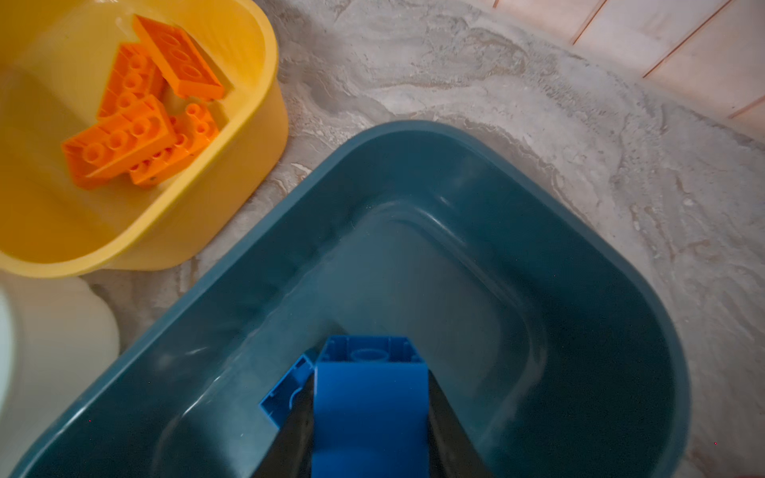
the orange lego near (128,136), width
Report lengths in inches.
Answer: Measured across, the orange lego near (128,136) comes to 1.4 in.
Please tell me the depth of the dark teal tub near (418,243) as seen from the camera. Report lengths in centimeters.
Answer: The distance from the camera to the dark teal tub near (418,243) is 17.0 cm.
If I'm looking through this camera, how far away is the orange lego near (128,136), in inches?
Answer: The estimated depth of the orange lego near (128,136) from the camera is 6.8 in.
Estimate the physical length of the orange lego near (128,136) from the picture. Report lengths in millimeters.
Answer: The estimate for the length of the orange lego near (128,136) is 68 mm.
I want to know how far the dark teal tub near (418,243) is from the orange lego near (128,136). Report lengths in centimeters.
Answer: A string stretched from the dark teal tub near (418,243) to the orange lego near (128,136) would measure 19.7 cm.
